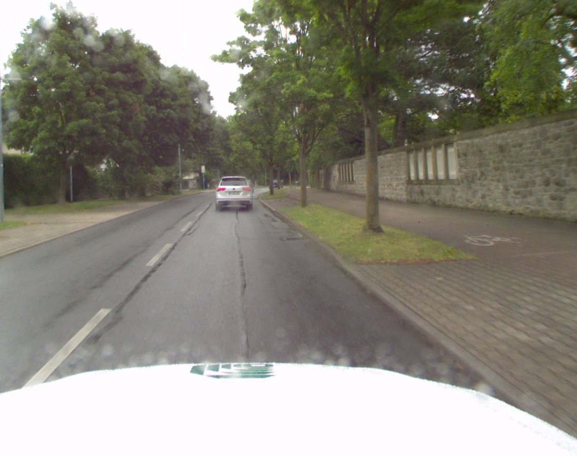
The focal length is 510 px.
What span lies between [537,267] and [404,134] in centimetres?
2558

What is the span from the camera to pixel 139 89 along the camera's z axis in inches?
1037

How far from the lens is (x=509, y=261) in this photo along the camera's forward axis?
26.7ft

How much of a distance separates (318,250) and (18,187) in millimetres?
22903

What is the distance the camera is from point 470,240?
10113 millimetres

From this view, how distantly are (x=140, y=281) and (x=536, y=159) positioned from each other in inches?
397

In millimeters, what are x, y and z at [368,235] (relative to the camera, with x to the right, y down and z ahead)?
(1555, 113, 10815)

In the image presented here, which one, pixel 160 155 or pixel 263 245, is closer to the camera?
pixel 263 245

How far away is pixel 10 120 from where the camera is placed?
22127mm

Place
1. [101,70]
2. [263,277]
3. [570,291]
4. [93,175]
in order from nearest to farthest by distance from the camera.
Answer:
[570,291] → [263,277] → [101,70] → [93,175]

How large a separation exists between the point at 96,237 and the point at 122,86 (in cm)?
1446

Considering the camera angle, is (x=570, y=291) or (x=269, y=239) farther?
(x=269, y=239)

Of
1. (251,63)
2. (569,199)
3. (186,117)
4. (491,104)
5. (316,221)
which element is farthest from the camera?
(186,117)

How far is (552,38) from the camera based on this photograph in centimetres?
1259

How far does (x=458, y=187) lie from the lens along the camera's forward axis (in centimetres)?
1742

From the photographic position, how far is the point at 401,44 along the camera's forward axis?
10620 millimetres

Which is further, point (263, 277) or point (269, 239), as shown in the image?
point (269, 239)

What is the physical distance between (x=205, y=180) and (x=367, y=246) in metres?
68.7

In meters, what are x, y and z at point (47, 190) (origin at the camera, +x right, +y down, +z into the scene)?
(-15.76, -2.37, 31.10)

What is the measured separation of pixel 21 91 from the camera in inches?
847

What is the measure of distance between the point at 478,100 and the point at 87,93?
70.5ft

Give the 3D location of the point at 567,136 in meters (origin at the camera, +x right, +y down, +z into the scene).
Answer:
(5.97, -2.04, 11.77)

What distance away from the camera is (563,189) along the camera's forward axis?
39.8 feet
